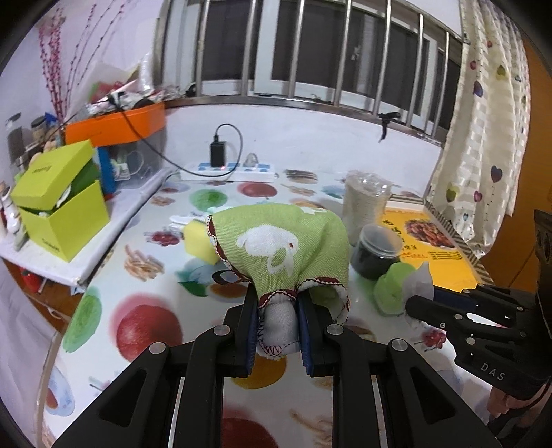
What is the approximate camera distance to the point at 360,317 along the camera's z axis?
0.795 ft

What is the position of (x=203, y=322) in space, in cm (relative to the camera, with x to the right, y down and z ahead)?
(-8.2, 10.2, 21.9)

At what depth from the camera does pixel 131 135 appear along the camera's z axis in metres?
0.359

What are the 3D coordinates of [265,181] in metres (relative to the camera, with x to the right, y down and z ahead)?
(-0.024, -0.137, 0.540)

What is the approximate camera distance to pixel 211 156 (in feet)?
1.685

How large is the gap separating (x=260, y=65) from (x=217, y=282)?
2.129 ft

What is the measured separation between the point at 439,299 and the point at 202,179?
0.547m

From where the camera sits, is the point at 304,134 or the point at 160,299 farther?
the point at 304,134

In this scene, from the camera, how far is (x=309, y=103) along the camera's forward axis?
0.535 metres

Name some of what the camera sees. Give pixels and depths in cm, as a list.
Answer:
- fruit-print table [145,331]: 19.0 cm
- green rabbit-print cloth [283,246]: 11.5 cm

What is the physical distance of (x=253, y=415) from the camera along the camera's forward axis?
14.2 cm

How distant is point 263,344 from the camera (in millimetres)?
100

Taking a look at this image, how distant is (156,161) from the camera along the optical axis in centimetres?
56.0

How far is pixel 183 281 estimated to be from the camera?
0.261 meters

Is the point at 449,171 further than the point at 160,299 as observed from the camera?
Yes

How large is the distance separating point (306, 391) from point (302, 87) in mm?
728

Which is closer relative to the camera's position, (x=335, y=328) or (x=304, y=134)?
(x=335, y=328)

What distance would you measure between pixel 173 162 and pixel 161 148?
0.213ft
